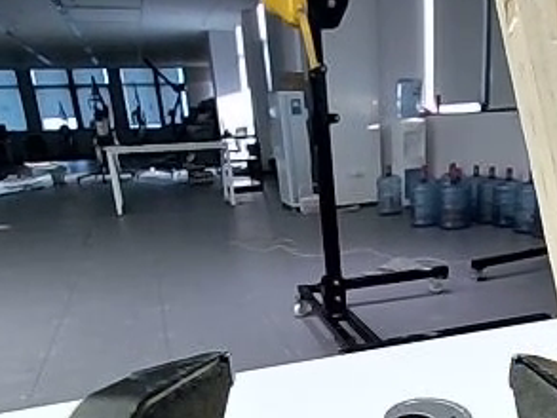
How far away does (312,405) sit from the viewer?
38.9cm

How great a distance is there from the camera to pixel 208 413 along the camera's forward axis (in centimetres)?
8.7

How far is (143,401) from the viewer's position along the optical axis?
2.87 inches

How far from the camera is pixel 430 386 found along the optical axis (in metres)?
0.40
